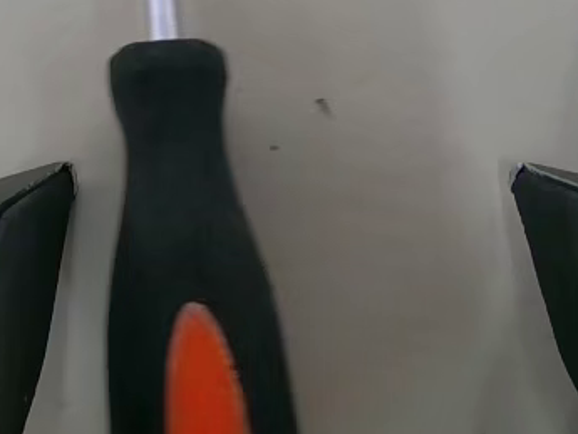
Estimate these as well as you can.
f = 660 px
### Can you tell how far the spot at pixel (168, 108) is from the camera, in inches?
4

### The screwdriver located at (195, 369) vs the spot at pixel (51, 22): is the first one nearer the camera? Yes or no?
yes

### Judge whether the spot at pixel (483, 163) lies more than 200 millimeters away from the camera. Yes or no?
no

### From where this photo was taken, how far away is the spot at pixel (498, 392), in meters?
0.10

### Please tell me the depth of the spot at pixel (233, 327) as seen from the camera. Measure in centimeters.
8

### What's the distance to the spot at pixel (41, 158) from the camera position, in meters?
0.10

